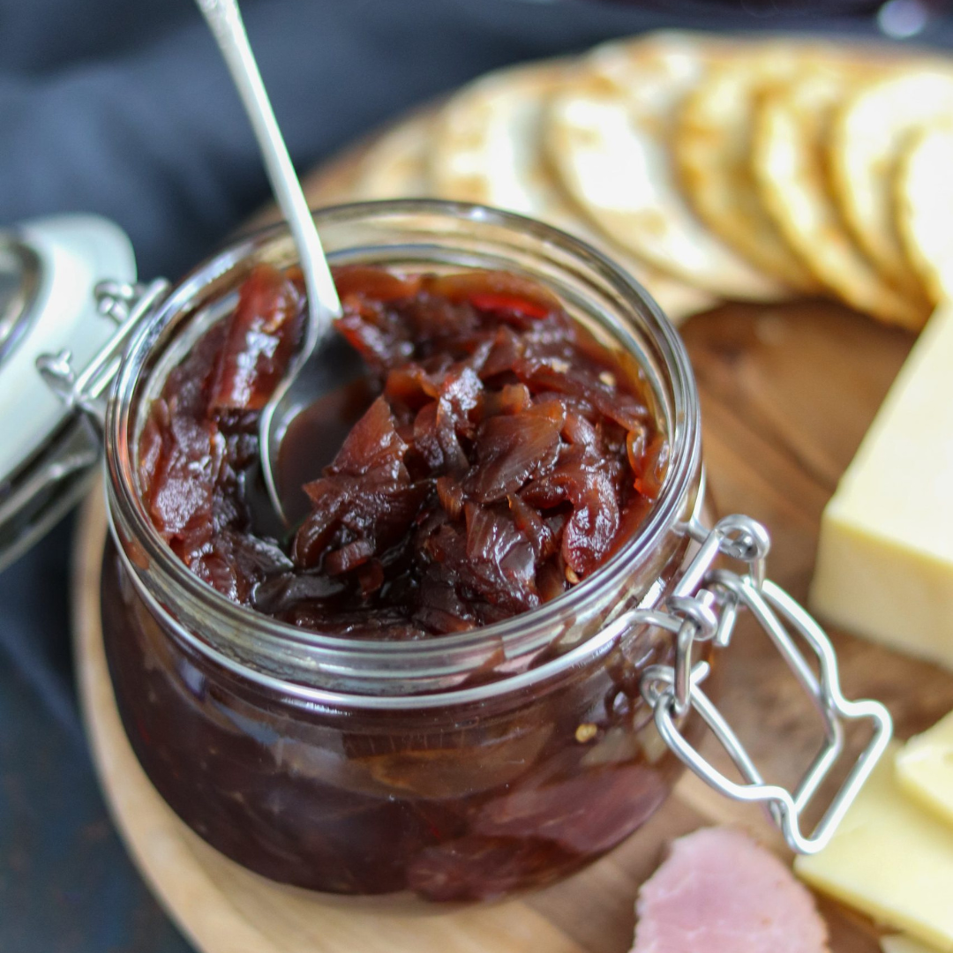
Estimate depth: the point at column 561, row 332. Answer in a sentence. Measured from the camera, the point at column 561, row 332 is 11.5 in away.
What's farther from the viewpoint: the point at column 127, row 294 or the clip-top glass jar at column 440, row 704? Answer in a sentence. Of the point at column 127, row 294 and the clip-top glass jar at column 440, row 704, the camera is farther from the point at column 127, row 294.
What's the camera depth reading for the caramelized onion chutney at column 402, row 565? Answer in a sentence. In this image, the depth of the caramelized onion chutney at column 402, row 565 is roughly 10.4 in.
Checking: how far is the point at column 41, row 254 from my camera right now? Answer in a sentence. The point at column 41, row 254 appears at a camera distance of 13.6 in.
Under 20 in from the camera, the point at column 425, row 263? True or false? True.
